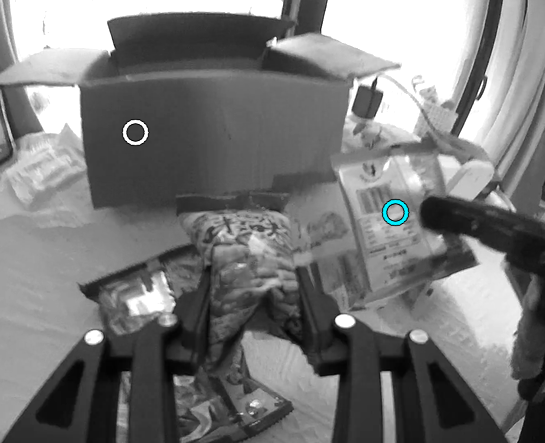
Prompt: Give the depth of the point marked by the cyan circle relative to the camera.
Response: Approximately 15.0cm.

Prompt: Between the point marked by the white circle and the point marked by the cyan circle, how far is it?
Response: Just about 19.8cm.

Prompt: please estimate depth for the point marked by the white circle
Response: 16.6cm or so.

